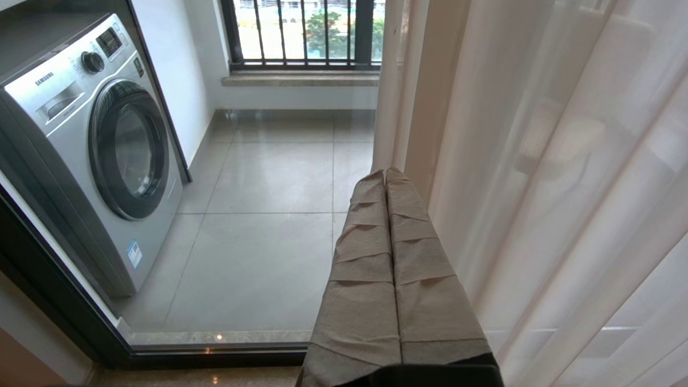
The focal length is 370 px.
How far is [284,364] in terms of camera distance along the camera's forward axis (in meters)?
1.156

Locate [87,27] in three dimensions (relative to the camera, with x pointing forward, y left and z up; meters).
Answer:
(1.092, 0.741, 0.482)

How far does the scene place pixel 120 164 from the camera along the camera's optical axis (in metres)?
1.159

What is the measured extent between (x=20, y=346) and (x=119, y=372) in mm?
340

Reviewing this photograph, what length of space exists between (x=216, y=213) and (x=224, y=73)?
2.688 feet

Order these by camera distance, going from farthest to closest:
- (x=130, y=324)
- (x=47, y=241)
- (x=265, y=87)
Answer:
(x=265, y=87)
(x=130, y=324)
(x=47, y=241)

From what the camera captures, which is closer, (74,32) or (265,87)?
(74,32)

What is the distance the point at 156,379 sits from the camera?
1112mm

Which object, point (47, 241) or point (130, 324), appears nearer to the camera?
point (47, 241)

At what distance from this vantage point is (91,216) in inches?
41.87

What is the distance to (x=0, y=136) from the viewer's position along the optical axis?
865mm

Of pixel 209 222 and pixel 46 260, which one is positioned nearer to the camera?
pixel 46 260

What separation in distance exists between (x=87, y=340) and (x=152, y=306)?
28.3 cm

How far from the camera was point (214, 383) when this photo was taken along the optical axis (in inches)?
43.18

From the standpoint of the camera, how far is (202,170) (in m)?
1.805

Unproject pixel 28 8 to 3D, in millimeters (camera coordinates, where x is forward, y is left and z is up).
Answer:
(1097, 907, 533)

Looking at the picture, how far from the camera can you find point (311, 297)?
1327 millimetres

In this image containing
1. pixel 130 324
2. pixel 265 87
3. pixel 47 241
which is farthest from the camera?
pixel 265 87

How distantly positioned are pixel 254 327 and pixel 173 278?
387mm

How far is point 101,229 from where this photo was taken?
3.615 feet

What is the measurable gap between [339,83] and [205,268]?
1.186 meters

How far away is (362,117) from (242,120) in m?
0.680

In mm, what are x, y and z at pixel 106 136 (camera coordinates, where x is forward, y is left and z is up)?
(1091, 692, 165)
